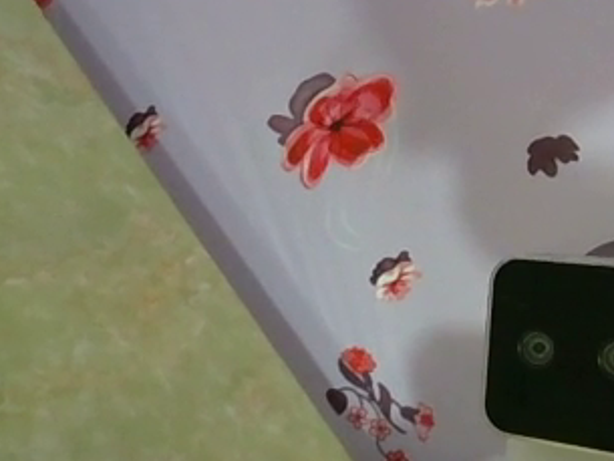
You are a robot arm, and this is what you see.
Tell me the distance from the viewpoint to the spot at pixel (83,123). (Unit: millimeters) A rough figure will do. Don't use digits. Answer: Six hundred forty-six millimetres
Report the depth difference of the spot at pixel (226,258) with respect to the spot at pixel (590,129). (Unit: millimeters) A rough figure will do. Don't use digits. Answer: One hundred thirteen millimetres
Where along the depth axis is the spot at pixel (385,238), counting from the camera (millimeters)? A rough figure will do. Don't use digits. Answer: Six hundred eighty-two millimetres
